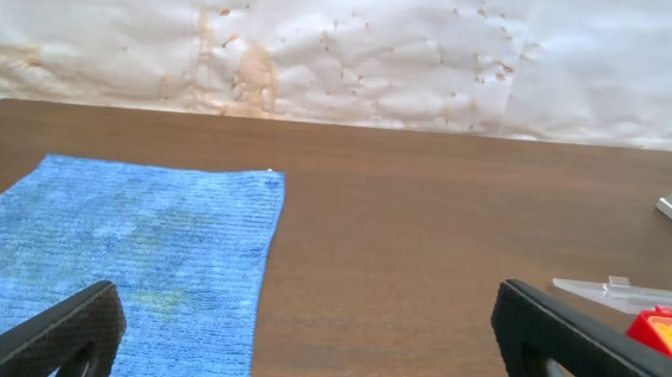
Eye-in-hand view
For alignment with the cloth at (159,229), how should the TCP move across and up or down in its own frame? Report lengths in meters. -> 0.150 to the left, 0.150 down
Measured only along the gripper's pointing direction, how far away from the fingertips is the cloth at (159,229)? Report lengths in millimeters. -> 226
